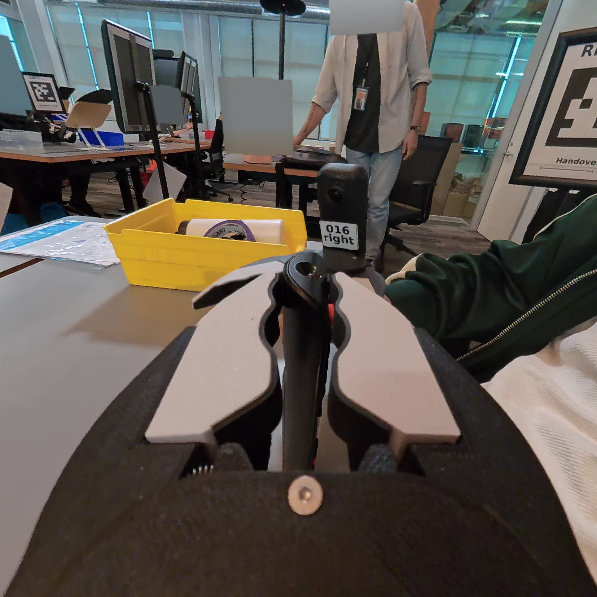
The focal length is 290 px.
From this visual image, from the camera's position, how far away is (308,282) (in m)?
0.123

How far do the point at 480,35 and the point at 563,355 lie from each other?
6.705 metres

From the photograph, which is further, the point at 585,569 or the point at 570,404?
the point at 570,404

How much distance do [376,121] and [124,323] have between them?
1778mm

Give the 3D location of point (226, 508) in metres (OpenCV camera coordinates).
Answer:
(-0.012, 0.035, 0.049)

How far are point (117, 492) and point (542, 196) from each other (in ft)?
10.924

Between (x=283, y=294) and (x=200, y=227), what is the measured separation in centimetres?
49.7

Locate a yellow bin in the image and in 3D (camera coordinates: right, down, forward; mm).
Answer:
(207, 251), at (-134, -72, 440)

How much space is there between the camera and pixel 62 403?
0.295m

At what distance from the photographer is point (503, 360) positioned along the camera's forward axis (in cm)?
34.5

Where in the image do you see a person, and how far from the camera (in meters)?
(372,101), 1.614 meters

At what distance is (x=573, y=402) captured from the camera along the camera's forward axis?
0.720 ft

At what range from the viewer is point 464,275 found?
1.194ft

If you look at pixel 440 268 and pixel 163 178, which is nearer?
pixel 440 268

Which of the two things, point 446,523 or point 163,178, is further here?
point 163,178

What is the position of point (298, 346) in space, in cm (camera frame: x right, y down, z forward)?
(0.0, 2.2, 13.3)

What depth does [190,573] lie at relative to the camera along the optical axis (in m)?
0.043

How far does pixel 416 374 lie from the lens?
0.076 metres

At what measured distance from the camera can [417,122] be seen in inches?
66.53
